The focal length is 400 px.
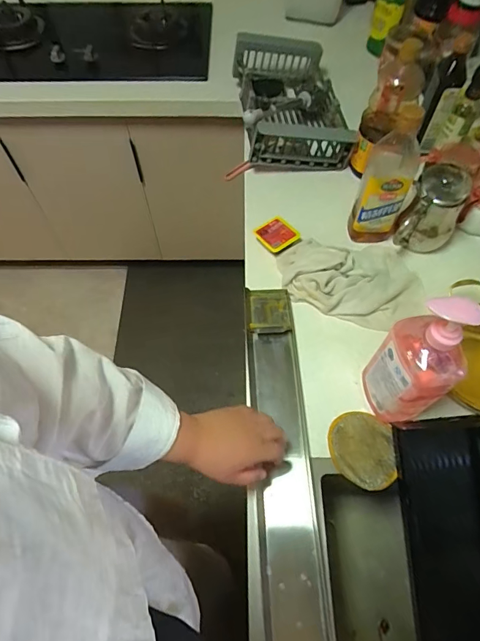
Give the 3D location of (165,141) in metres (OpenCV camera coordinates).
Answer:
(-0.216, -0.515, 1.168)

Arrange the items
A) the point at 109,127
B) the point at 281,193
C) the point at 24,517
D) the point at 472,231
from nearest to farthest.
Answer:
the point at 24,517 < the point at 472,231 < the point at 281,193 < the point at 109,127

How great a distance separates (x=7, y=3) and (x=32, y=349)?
1.25 m

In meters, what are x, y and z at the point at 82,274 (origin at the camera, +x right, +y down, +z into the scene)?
(-0.701, -0.204, 1.807)

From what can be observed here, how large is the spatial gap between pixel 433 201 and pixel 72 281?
60.92 inches

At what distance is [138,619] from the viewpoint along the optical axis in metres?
0.24

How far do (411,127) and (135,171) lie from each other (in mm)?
914

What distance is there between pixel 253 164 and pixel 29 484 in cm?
82.4

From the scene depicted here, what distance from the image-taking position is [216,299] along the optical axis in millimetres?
1562

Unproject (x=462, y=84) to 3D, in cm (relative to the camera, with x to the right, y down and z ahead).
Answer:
(43.4, -46.0, 78.9)

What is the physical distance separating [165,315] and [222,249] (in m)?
0.36

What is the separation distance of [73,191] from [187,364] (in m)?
0.74

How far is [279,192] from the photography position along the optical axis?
96.6cm

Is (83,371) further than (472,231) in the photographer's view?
No

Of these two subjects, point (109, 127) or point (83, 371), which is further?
point (109, 127)

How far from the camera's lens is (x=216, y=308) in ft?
5.08

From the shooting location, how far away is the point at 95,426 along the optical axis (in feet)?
1.28

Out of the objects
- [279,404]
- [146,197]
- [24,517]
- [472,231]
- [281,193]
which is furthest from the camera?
[146,197]

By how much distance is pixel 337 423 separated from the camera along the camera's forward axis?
2.021 feet

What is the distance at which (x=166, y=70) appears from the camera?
1.24m

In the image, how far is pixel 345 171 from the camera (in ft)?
3.03

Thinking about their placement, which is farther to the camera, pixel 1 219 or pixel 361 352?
pixel 1 219

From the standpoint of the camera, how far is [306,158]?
35.19 inches
